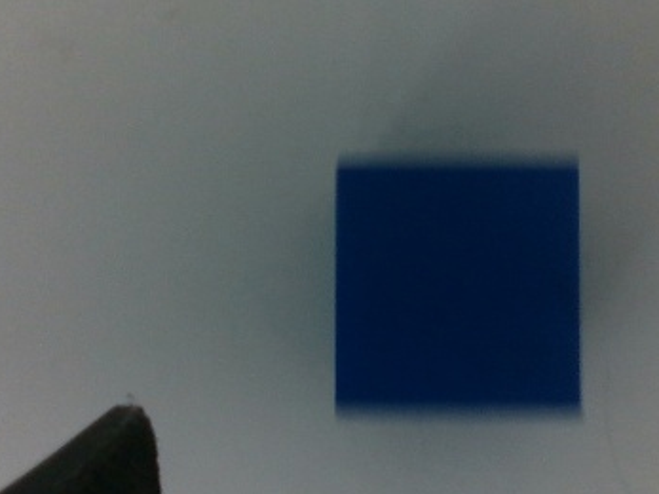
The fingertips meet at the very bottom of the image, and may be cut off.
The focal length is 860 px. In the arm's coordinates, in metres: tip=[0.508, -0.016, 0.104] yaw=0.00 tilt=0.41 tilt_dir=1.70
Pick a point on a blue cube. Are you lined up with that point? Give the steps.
Blue cube: pixel (456, 287)
Spot straight below the gripper: (419, 417)
Error right in the image ~ 0.008 m
Error up in the image ~ 0.026 m
Image right, in the arm's axes = (cos(yaw), sin(yaw)) = (cos(0.00), sin(0.00)) = (1.000, 0.000)
Image up, in the arm's axes = (-sin(yaw), cos(yaw)) = (0.000, 1.000)
Move = error right * image right + error up * image up = 0.008 * (1.000, 0.000) + 0.026 * (0.000, 1.000) = (0.008, 0.026) m
New position = tip + move = (0.508, -0.016) + (0.008, 0.026) = (0.516, 0.010) m
Length of the move = sqrt(0.008**2 + 0.026**2) = 0.027 m
Lined up (within 0.02 m)? 0.027 >= 0.02, so no
